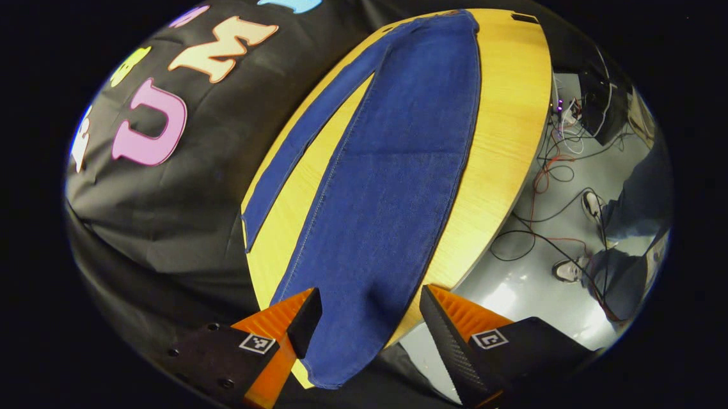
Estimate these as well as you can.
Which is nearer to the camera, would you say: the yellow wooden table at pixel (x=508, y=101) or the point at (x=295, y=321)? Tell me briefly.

the point at (x=295, y=321)

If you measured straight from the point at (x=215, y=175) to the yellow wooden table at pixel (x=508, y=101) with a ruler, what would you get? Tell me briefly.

approx 83 cm

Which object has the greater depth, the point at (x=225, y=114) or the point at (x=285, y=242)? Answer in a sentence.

The point at (x=225, y=114), it's more distant.

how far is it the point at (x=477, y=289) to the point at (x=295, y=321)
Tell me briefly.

92 cm

